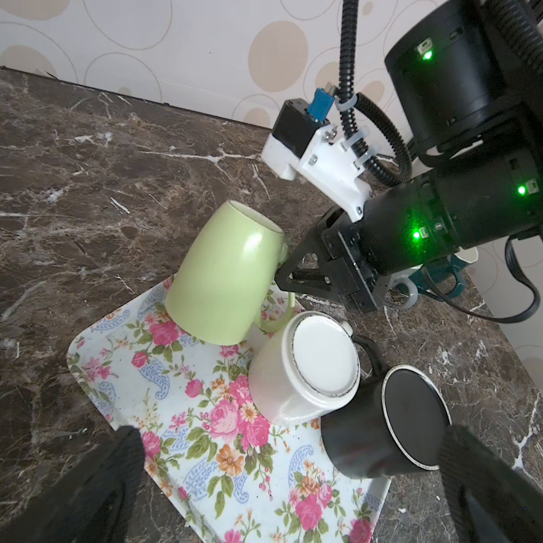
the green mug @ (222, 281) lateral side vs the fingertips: left
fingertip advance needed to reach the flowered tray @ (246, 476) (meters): 0.10
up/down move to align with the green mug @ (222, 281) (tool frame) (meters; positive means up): -0.03
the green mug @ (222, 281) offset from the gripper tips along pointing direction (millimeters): 160
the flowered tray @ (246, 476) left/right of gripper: left
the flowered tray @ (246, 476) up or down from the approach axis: down
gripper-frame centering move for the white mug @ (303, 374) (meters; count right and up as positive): 0.01, -0.09
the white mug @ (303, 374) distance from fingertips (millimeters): 155
